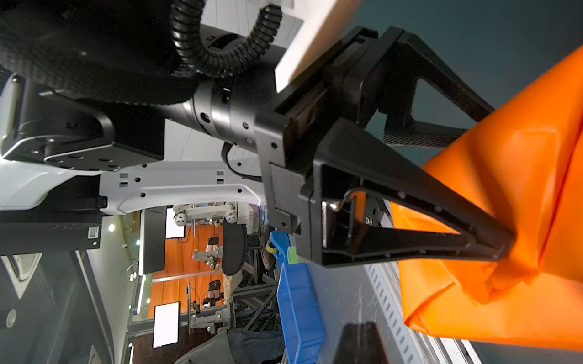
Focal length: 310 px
**is point (358, 175) nearer to camera compared to point (294, 280)**
yes

**What is the depth value of point (80, 243)? A rough figure will do.**
In this image, the depth of point (80, 243) is roughly 42 cm.

**Compute the depth of point (300, 48) in camera coordinates. A rough figure will do.**
Point (300, 48) lies at roughly 12 cm from the camera.

**What distance separates point (80, 243) from point (358, 175)? A rough figure will do.**
Going straight from point (80, 243) to point (358, 175) covers 41 cm.

**Find the distance between point (374, 150) and the camera. A rough figure will do.**
From the look of it, point (374, 150) is 11 cm from the camera.

**depth check: point (323, 81) beyond point (565, 287)?**
yes

